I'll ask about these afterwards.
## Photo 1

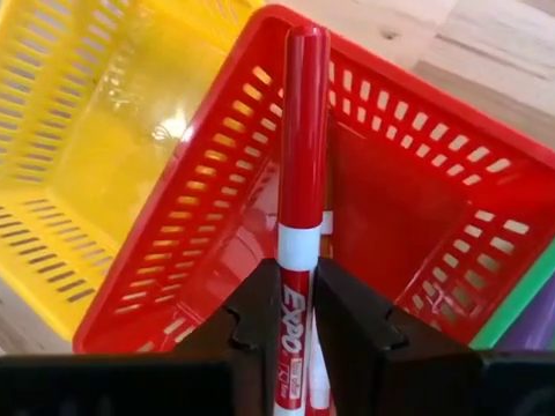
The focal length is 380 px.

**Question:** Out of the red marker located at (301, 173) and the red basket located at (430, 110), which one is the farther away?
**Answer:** the red basket

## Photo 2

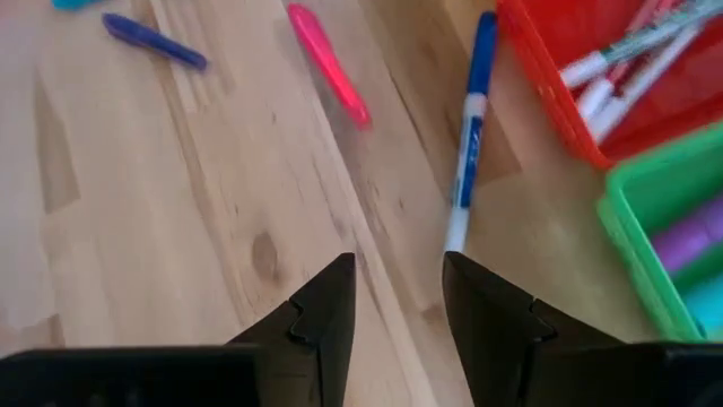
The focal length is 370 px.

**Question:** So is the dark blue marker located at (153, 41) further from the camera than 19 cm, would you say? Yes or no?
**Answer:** yes

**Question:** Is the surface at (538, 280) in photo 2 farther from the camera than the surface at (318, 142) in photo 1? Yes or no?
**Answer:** yes

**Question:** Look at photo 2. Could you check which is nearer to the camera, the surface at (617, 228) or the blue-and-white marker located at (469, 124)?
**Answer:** the surface at (617, 228)

